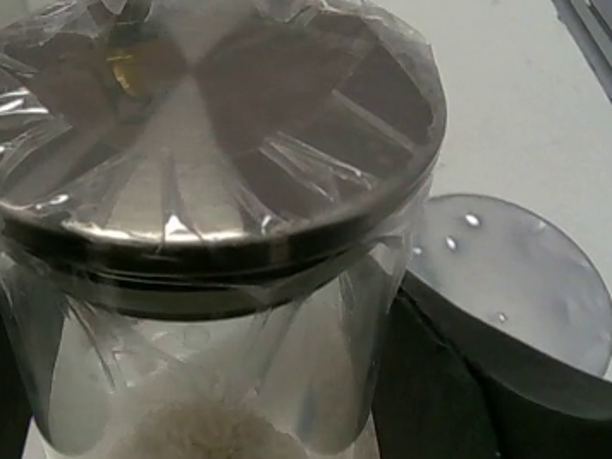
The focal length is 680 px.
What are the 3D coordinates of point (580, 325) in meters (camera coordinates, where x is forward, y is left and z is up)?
(0.158, -0.061, -0.021)

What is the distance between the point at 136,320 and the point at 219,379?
0.017 meters

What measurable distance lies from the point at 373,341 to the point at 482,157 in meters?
0.295

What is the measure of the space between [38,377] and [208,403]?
0.044m

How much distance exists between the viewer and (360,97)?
0.303 ft

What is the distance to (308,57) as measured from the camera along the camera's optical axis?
98 mm

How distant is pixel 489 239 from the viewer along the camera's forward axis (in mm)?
168

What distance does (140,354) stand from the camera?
89 millimetres

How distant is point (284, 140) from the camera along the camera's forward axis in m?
0.084

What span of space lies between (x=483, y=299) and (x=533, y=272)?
0.049 ft

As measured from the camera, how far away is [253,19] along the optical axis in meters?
0.106

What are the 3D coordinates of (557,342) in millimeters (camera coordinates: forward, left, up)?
(155, -55, -25)

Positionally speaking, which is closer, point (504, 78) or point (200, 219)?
point (200, 219)

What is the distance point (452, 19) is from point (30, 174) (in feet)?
1.451

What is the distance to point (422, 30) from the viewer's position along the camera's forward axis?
46.4 centimetres

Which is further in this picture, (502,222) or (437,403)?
(502,222)

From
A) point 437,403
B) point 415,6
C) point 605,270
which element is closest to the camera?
point 437,403

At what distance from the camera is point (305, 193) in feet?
0.255

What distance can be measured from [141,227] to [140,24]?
45 millimetres

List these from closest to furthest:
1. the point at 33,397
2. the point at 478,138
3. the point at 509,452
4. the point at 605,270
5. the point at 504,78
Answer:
the point at 509,452
the point at 33,397
the point at 605,270
the point at 478,138
the point at 504,78

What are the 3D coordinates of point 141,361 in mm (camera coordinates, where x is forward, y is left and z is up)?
(91, 22, -18)

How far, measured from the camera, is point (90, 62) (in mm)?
94

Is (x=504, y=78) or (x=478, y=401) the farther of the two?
(x=504, y=78)
